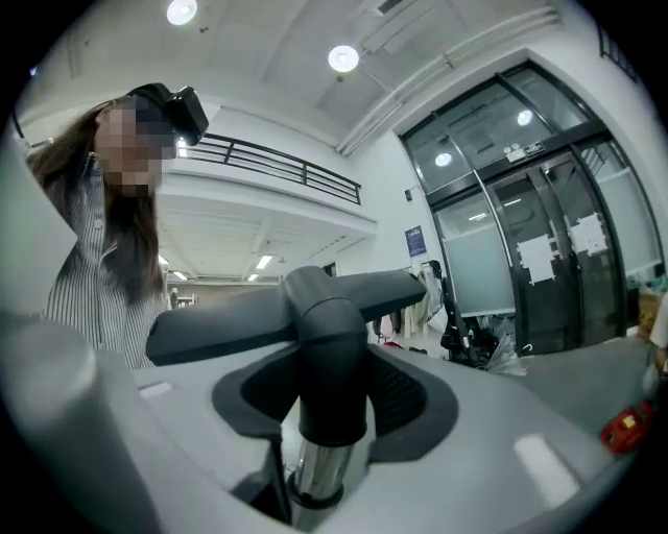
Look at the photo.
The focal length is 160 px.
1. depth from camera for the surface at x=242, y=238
Roughly 112.6in
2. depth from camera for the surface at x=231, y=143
Roughly 71.3in
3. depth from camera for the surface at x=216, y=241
Roughly 106.8in
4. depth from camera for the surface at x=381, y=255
Roughly 112.9in
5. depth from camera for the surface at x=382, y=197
Roughly 112.7in
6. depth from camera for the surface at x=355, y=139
Roughly 118.9in
